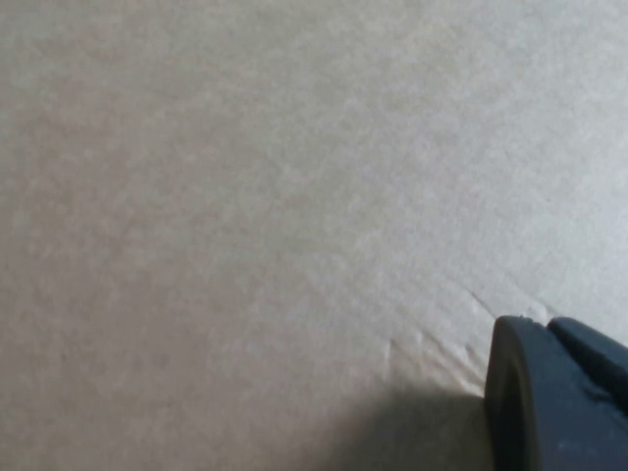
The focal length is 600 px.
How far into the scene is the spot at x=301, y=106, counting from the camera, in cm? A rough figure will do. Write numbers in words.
Sixteen centimetres.
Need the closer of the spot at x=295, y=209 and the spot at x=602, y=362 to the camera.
The spot at x=602, y=362.
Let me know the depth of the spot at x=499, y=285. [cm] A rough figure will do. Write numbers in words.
Thirteen centimetres.
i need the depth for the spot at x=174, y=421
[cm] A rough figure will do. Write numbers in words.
Eleven centimetres.
